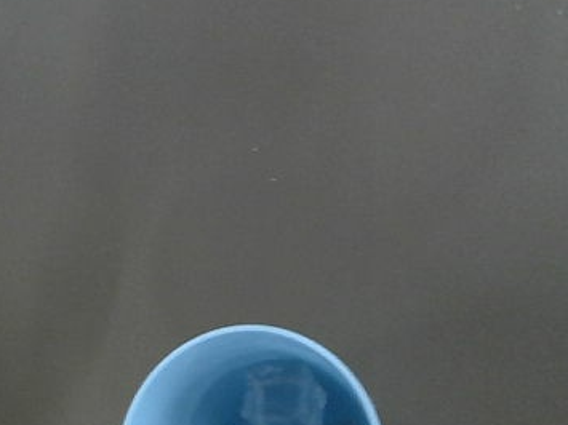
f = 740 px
The camera sees the point at (34, 32) at a depth of 35.6 cm.
From the viewpoint of this photo, the point at (56, 321) is 31.4 cm away.
The camera sees the point at (184, 248) at a depth of 31.1 cm.
